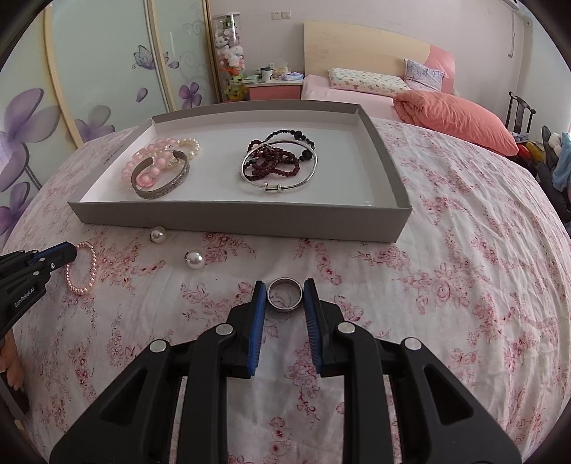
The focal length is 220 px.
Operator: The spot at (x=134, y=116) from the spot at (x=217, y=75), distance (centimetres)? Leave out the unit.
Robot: 119.3
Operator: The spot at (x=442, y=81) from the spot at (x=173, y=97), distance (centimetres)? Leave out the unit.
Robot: 231.8
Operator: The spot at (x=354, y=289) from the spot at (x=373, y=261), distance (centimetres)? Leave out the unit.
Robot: 2.6
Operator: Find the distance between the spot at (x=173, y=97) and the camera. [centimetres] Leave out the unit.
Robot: 121.4
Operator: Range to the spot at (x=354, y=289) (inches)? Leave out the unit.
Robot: 5.0
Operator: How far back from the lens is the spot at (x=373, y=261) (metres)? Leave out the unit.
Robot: 0.139
